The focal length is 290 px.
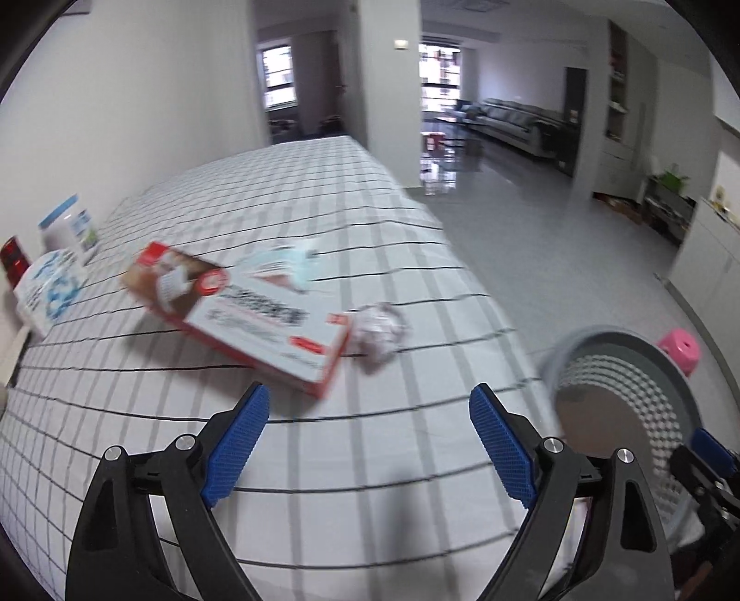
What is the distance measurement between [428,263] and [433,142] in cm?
416.9

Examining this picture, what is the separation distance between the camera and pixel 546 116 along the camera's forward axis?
3.136 meters

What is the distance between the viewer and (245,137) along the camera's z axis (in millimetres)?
1676

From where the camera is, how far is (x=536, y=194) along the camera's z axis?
238.8cm

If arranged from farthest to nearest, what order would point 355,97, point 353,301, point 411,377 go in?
point 355,97 > point 353,301 > point 411,377

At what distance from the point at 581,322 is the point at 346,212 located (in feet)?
4.564

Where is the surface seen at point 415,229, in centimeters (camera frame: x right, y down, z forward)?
(5.4, -9.8, 33.3)

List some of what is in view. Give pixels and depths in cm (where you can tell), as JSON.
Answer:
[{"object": "red-and-white cardboard box", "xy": [249, 314], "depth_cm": 17.2}, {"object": "blue-and-white packet", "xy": [49, 289]}, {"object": "blue lid", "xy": [59, 211]}, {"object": "light blue face mask", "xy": [281, 267], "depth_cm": 22.8}, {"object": "checked tablecloth", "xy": [351, 468], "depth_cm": 14.5}, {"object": "crumpled paper ball", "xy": [381, 330], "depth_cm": 19.0}]

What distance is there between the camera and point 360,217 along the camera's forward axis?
349 mm

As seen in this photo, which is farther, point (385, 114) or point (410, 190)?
point (410, 190)

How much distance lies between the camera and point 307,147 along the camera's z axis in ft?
2.502

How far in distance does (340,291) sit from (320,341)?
0.311 feet

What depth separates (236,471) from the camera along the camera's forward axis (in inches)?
2.97

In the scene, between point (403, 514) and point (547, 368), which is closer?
point (403, 514)

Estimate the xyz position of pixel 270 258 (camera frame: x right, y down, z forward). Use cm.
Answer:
(-8.8, -4.6, 23.9)

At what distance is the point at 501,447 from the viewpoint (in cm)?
8.2

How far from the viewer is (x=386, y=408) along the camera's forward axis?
0.173 metres

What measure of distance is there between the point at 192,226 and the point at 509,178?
128.81 inches
